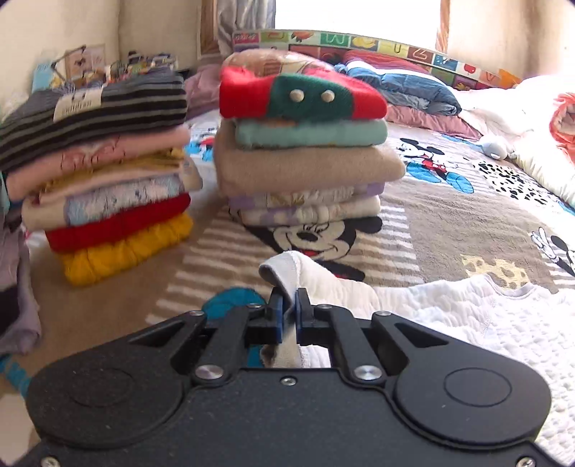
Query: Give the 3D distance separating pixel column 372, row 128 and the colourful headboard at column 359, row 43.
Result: 1321 millimetres.
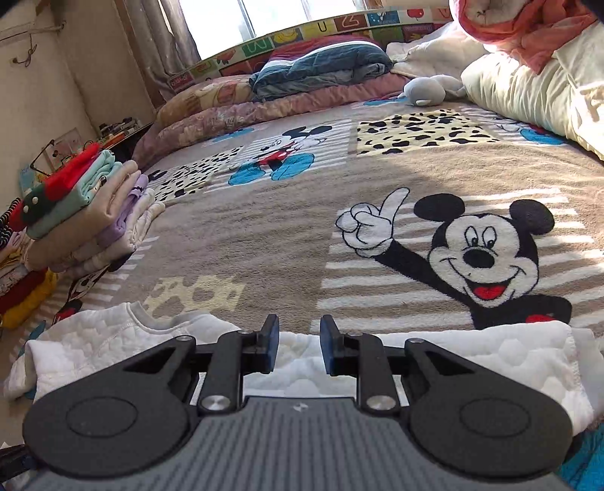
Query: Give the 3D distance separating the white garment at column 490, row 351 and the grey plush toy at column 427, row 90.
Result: 713 millimetres.
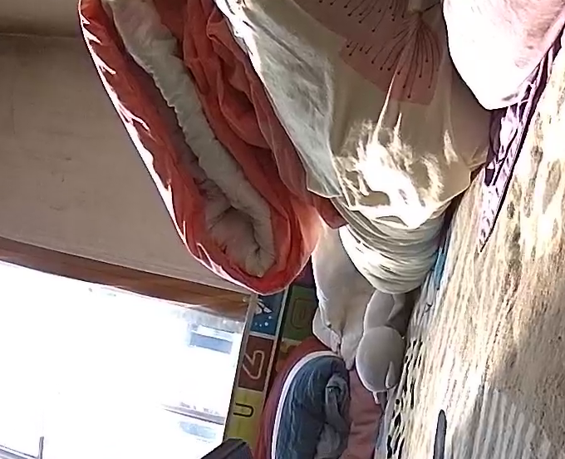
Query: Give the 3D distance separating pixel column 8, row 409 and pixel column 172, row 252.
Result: 829 millimetres.
